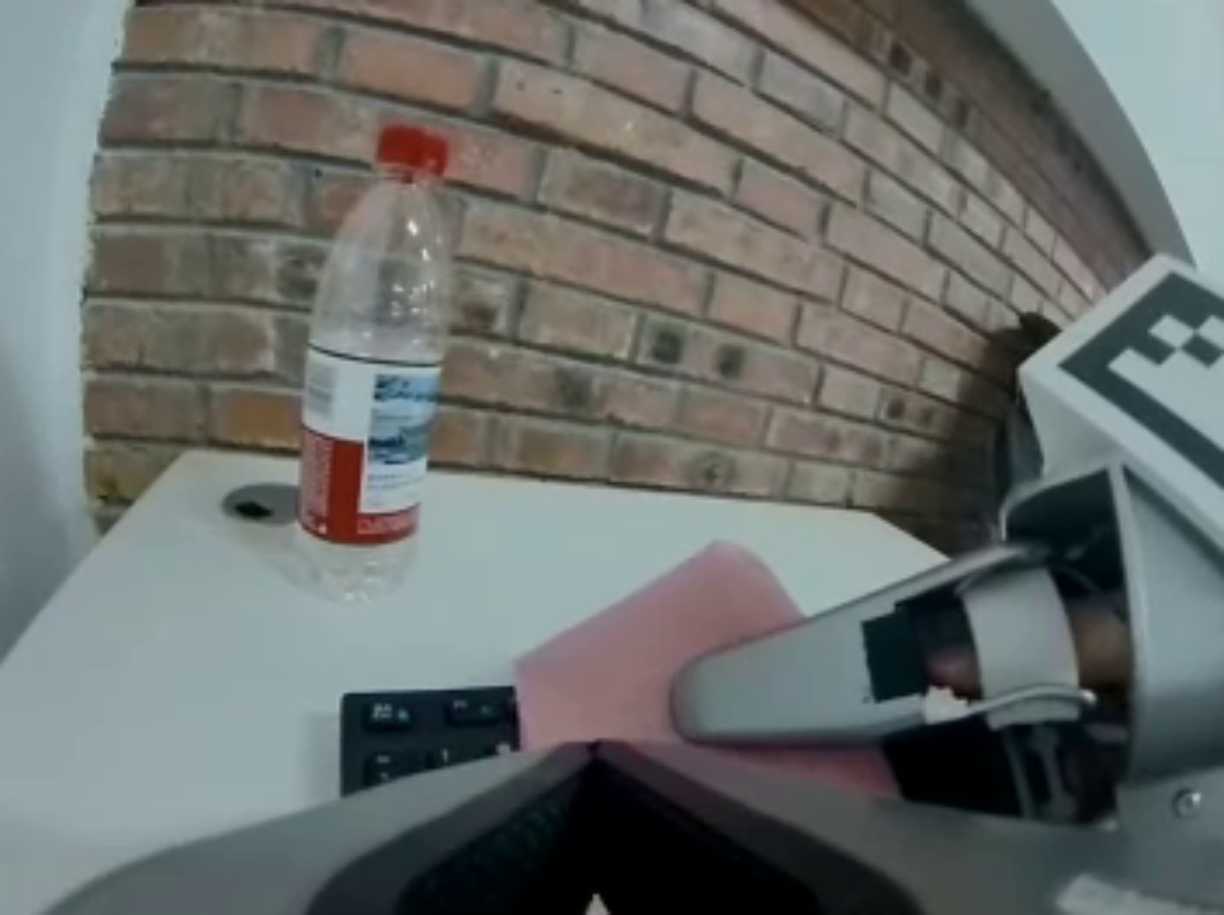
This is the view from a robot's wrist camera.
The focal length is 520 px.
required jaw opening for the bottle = 5.8 centimetres
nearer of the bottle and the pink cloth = the pink cloth
